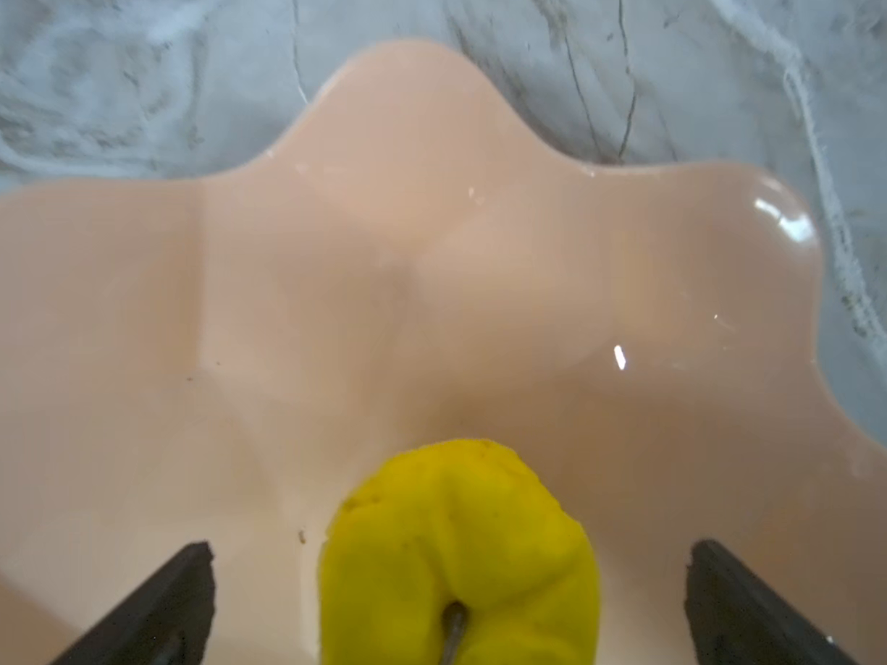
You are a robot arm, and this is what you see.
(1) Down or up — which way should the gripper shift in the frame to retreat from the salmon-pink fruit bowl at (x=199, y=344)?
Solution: Down
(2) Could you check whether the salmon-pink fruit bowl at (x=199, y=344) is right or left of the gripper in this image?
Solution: Left
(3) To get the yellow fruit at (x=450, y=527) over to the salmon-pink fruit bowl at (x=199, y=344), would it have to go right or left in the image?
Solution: Left
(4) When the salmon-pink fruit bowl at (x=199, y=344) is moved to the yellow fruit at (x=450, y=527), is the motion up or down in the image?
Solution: Down
